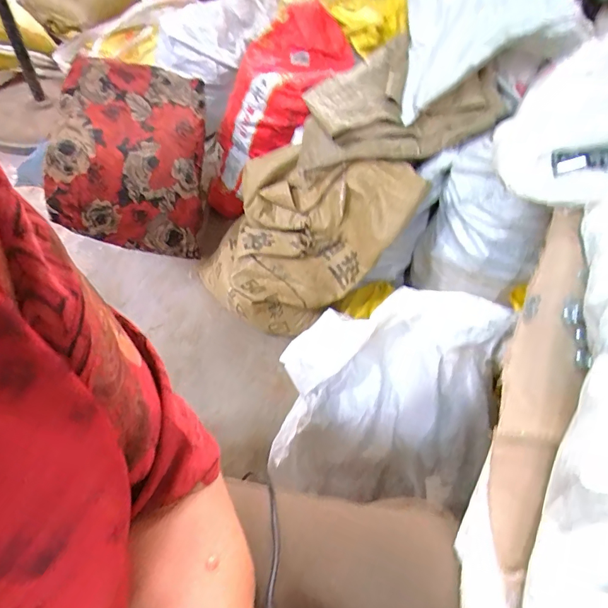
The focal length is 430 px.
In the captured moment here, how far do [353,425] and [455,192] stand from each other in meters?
0.467

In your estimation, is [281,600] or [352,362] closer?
[281,600]

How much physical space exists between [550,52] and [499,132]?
215 mm

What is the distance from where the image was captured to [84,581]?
0.597 feet

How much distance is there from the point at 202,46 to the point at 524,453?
120.6 centimetres

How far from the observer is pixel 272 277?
2.874 ft

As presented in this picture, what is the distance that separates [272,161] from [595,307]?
0.622 meters

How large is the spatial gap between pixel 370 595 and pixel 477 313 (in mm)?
349

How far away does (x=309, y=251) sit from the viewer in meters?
0.870

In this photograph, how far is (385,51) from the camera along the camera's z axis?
87.0 cm

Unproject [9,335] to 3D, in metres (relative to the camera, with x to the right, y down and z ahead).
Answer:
(-0.111, 0.012, 0.161)

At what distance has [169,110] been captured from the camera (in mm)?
880

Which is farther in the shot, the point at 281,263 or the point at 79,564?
the point at 281,263

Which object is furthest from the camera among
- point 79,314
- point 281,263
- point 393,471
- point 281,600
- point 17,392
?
point 281,263

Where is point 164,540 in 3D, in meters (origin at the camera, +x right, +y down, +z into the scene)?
(-0.087, 0.148, 0.267)

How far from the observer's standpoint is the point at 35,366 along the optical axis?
0.559 feet

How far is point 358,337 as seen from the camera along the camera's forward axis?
0.602 meters

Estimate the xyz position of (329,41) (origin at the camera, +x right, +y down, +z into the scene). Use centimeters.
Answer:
(5.1, -52.7, 86.2)

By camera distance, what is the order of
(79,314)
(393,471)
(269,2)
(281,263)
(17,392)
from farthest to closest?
(269,2) → (281,263) → (393,471) → (79,314) → (17,392)

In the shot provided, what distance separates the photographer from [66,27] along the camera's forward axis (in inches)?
61.39

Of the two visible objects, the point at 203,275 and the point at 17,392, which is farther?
the point at 203,275

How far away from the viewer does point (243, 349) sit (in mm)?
954

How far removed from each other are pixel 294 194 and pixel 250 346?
0.343 m
